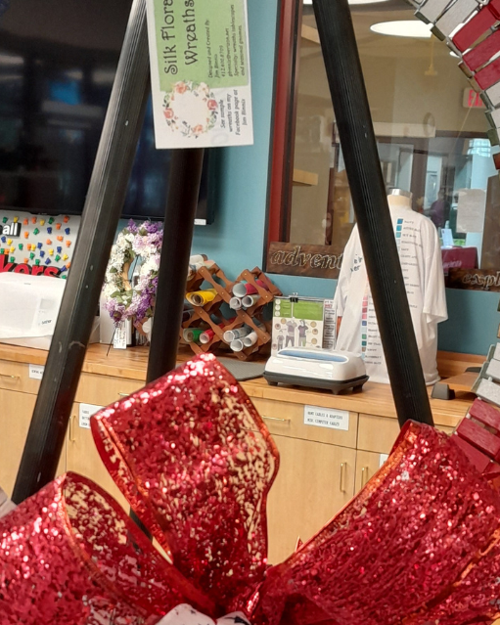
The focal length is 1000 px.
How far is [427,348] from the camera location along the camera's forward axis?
123 inches

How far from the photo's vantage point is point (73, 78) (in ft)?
13.0

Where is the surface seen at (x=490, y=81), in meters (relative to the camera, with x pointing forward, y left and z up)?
(0.64, -0.15, 0.14)

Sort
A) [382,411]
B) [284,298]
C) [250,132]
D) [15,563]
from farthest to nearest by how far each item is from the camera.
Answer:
[284,298] → [382,411] → [250,132] → [15,563]

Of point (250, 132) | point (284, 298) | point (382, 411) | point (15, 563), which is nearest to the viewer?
point (15, 563)

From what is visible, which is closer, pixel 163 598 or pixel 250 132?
pixel 163 598

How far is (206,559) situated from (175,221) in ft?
1.30

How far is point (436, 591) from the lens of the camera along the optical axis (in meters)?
0.53

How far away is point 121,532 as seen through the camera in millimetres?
494

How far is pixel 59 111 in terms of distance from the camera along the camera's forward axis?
3999 mm

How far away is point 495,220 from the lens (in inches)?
133

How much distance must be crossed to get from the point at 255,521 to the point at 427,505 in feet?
0.30

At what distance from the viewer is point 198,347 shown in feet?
11.6

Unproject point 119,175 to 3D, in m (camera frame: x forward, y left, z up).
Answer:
(0.62, 0.08, 0.08)

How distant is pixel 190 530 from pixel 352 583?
92mm

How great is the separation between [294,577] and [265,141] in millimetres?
3248

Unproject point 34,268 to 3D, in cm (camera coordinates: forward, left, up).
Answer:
(422, 92, 19)

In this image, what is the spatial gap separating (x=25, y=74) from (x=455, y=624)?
12.4 feet

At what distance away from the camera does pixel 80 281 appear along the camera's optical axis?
0.61m

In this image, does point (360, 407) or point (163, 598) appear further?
point (360, 407)

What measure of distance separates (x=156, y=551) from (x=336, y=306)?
9.46 ft

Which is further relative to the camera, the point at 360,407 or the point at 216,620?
the point at 360,407

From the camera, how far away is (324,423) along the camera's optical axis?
293cm
